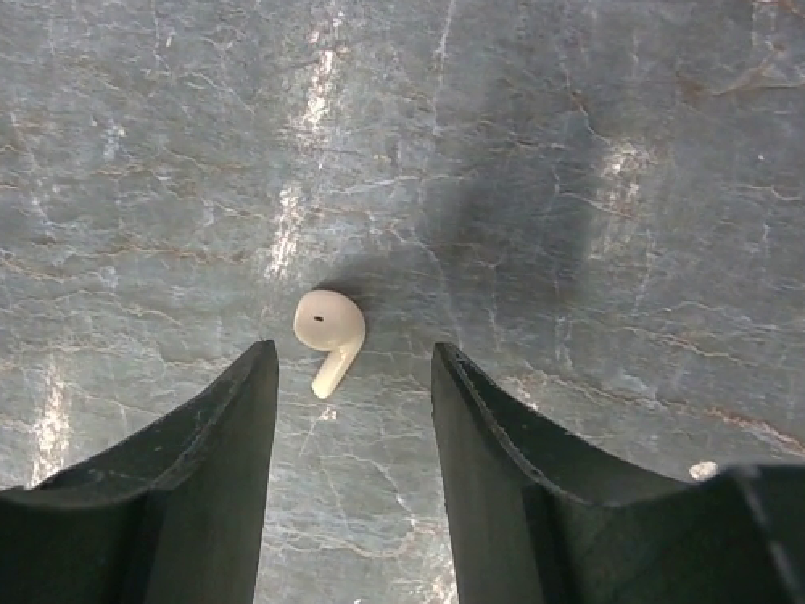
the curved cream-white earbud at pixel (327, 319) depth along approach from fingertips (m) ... 0.01
